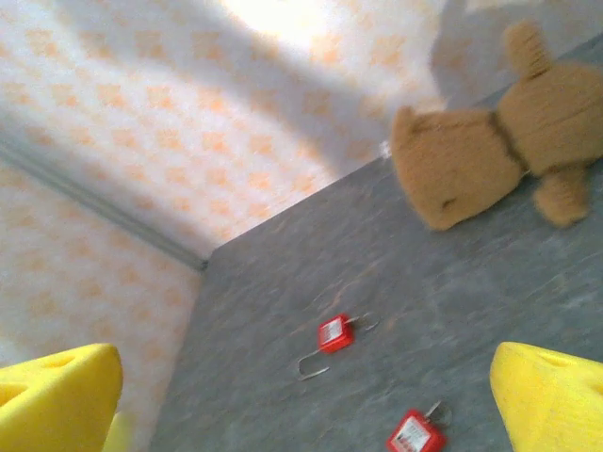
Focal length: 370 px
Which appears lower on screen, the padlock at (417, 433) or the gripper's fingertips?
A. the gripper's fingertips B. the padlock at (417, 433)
B
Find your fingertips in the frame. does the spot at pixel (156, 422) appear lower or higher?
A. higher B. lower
B
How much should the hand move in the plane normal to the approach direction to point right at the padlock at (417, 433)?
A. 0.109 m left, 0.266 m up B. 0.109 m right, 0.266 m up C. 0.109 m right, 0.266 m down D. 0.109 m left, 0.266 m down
C
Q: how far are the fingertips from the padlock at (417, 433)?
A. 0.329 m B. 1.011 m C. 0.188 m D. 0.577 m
A
